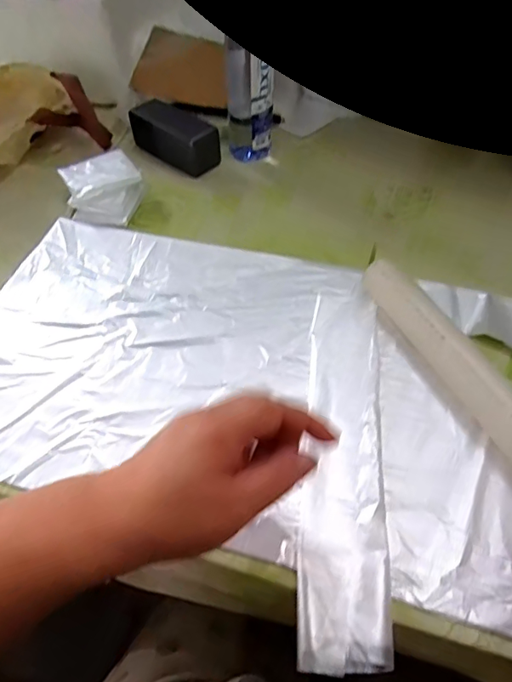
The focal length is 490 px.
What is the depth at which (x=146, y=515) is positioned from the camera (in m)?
0.246

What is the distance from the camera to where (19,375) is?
1.519 ft

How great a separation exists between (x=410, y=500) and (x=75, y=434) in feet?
0.924

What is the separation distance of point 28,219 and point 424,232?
47.9 cm

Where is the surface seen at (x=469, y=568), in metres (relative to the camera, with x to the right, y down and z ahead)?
(0.148, 0.157, 0.336)

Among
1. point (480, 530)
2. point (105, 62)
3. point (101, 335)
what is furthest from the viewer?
point (105, 62)

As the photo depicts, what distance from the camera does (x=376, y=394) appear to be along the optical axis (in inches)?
16.37

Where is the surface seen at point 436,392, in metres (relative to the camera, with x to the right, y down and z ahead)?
(0.158, 0.045, 0.426)

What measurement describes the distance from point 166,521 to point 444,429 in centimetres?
25.4

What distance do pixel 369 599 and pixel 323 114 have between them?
2.130 feet

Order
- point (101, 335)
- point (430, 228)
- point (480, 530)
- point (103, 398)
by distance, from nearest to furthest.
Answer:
1. point (480, 530)
2. point (103, 398)
3. point (101, 335)
4. point (430, 228)

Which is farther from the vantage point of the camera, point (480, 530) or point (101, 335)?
point (101, 335)

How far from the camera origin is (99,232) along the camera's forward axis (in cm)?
58.3

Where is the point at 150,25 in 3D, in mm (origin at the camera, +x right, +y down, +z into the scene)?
(-160, -479, 739)

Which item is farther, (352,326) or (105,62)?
(105,62)

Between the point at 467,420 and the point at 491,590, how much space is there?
128 mm

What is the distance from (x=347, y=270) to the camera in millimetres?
525

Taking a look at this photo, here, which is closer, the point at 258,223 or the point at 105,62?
the point at 258,223

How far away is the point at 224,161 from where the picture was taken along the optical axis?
66.4cm

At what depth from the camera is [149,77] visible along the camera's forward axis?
0.703m

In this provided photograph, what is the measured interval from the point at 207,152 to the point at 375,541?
1.651 ft

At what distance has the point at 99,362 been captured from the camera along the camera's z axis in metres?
0.467

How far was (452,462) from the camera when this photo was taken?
1.261ft
